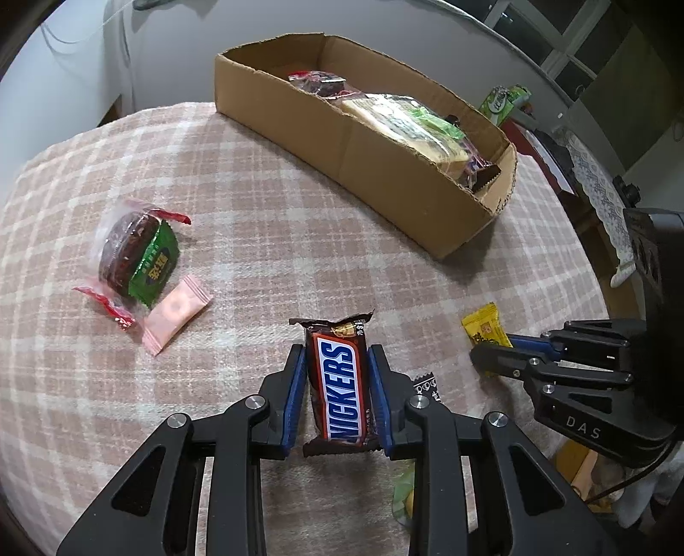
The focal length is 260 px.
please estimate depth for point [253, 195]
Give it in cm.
I'd estimate 16.9 cm.

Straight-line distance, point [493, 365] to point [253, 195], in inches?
Roughly 7.7 in.

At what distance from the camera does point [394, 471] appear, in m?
It's about 0.120 m away.

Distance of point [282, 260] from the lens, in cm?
15.6 cm or so.

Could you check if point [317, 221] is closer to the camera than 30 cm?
yes

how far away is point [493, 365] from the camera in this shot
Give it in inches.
It's roughly 5.5 in from the lens.

